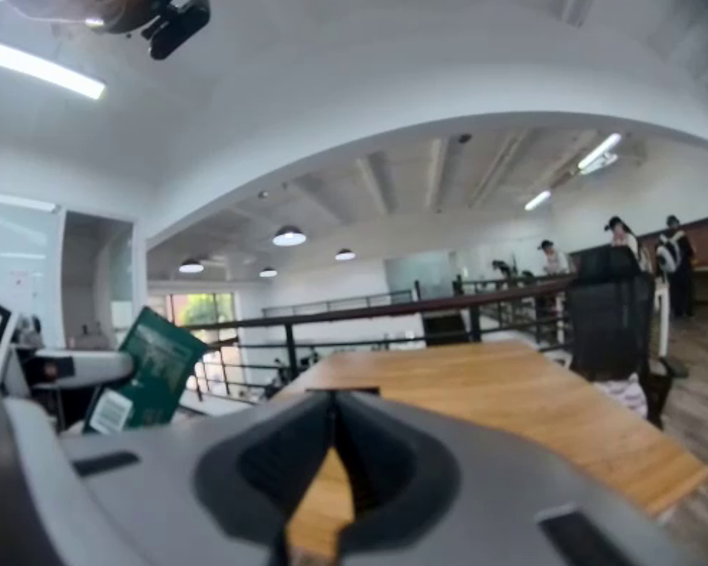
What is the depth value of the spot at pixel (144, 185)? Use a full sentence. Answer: From the viewpoint of this photo, the spot at pixel (144, 185) is 2.03 m away.
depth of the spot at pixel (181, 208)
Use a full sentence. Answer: Along the camera's viewing axis, the spot at pixel (181, 208) is 1.89 m out.
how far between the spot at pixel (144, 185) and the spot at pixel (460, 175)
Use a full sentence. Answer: The distance of the spot at pixel (144, 185) from the spot at pixel (460, 175) is about 6.06 m.
